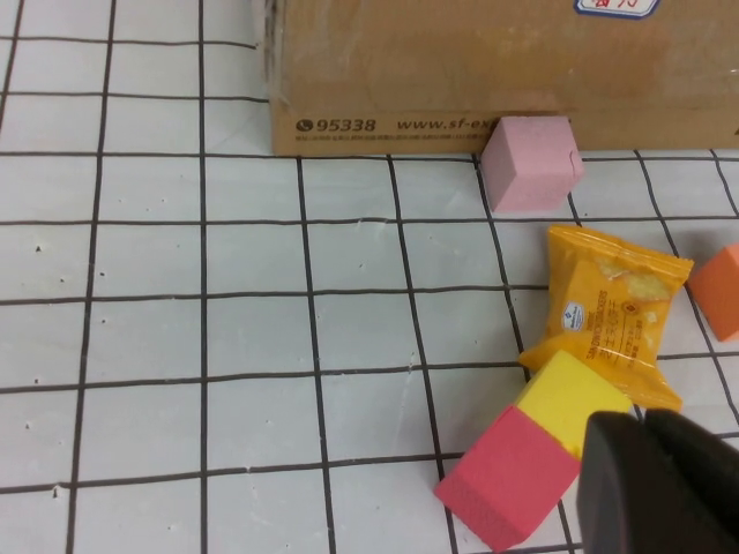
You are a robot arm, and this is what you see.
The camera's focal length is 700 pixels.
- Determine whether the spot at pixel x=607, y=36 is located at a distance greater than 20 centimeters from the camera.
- Yes
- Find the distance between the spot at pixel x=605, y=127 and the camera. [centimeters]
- Roughly 39 centimeters
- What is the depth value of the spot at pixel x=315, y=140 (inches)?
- Roughly 15 inches
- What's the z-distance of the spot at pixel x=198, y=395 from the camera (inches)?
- Roughly 12 inches
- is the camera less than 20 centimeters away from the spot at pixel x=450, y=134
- No
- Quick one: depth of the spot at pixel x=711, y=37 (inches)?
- Roughly 13 inches
